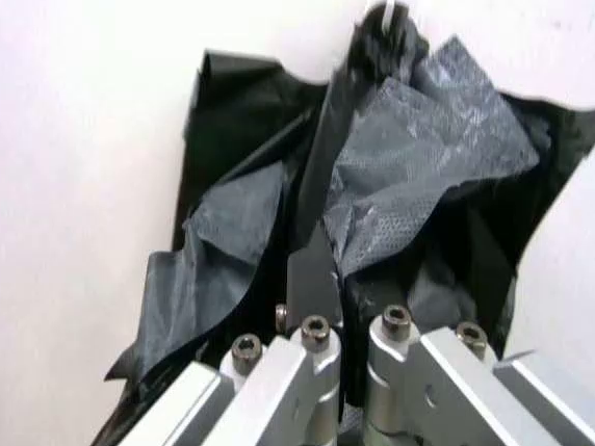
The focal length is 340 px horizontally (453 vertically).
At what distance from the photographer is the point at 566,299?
0.306 m

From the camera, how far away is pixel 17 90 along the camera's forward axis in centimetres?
43.6

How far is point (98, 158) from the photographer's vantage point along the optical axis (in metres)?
0.414

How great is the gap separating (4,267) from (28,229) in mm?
61

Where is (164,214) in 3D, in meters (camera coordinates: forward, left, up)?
(0.397, 0.157, 0.007)

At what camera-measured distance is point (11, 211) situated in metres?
0.447

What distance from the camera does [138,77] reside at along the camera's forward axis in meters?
0.397

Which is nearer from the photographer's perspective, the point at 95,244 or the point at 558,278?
the point at 558,278

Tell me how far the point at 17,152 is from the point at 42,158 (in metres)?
0.041

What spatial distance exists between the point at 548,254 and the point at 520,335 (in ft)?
0.204

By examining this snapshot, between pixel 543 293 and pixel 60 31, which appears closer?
pixel 543 293

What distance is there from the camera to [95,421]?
0.436 m

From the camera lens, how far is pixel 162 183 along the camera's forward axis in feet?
1.298

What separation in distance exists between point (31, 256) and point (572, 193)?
2.049 ft

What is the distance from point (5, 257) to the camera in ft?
1.490

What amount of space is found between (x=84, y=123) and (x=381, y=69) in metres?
0.362

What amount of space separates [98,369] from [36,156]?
223mm

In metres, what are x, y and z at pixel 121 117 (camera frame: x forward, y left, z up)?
(0.405, 0.212, 0.095)

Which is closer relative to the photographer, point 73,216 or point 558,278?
point 558,278

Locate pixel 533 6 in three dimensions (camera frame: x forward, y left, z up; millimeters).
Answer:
(304, -212, 146)

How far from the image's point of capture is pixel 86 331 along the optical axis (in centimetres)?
43.0
